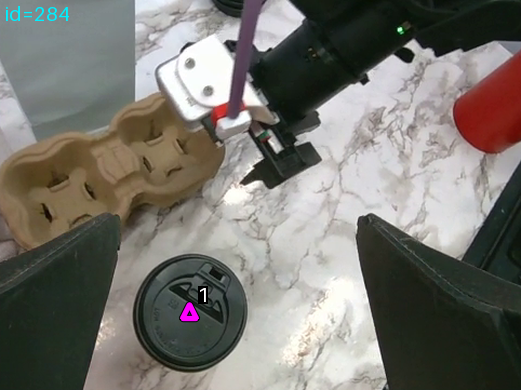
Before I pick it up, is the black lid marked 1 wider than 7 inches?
No.
